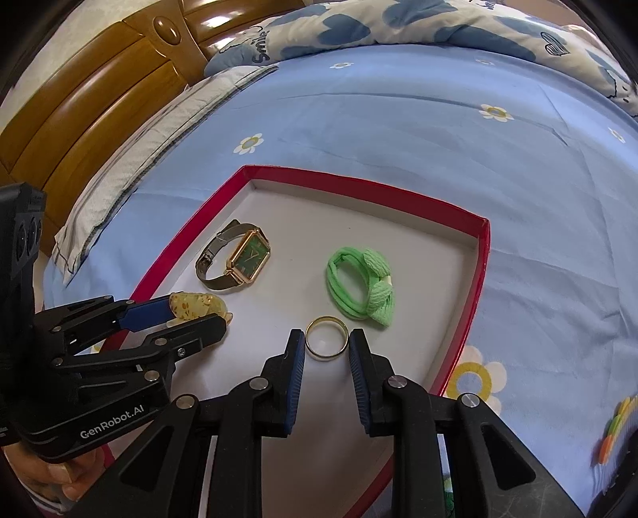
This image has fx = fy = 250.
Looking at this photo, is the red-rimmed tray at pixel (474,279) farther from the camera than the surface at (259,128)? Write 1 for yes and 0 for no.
0
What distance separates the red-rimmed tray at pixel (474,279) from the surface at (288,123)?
29.6cm.
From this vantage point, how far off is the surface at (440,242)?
14.4cm.
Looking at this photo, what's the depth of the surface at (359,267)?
13.9cm.
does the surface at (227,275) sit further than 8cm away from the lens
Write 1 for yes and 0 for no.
1
